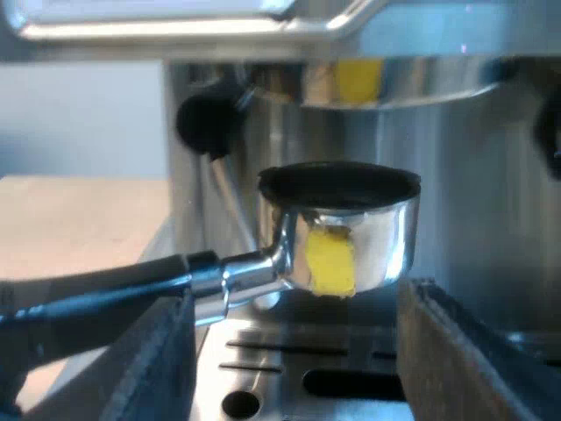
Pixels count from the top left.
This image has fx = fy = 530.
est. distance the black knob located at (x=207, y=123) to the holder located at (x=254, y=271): 83 millimeters.
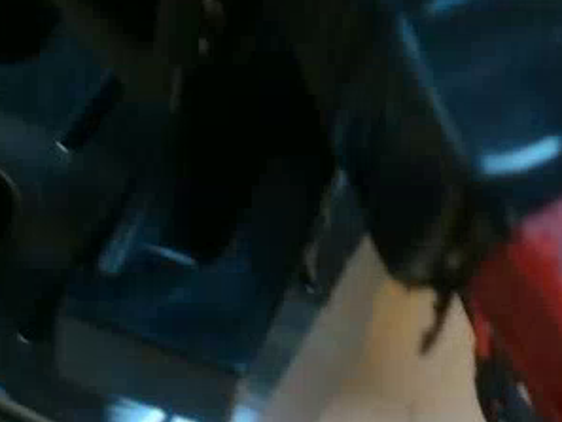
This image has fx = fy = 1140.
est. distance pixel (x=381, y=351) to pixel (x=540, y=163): 203 millimeters.
